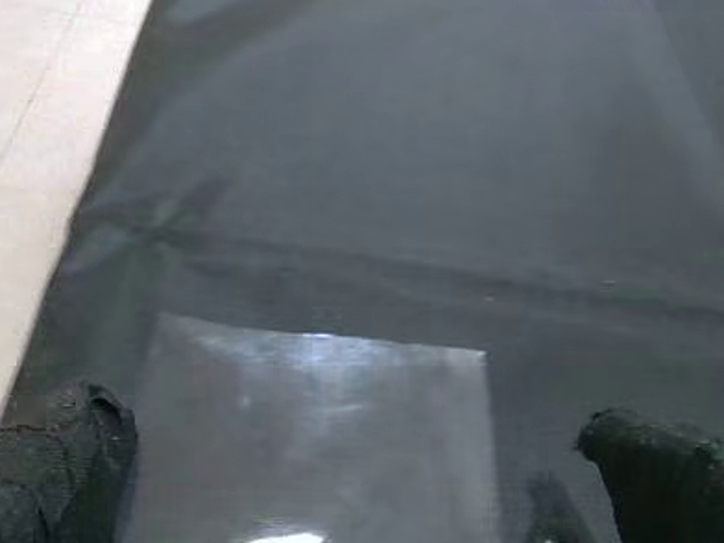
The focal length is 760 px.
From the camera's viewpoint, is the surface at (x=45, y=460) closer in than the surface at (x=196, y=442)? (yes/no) Yes
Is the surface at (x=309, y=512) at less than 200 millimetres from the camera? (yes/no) Yes
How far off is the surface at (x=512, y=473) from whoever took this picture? 122 millimetres
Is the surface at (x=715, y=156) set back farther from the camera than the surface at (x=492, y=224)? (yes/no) Yes
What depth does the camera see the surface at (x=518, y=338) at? 147 millimetres
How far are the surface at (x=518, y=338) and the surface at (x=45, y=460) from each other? 96 millimetres
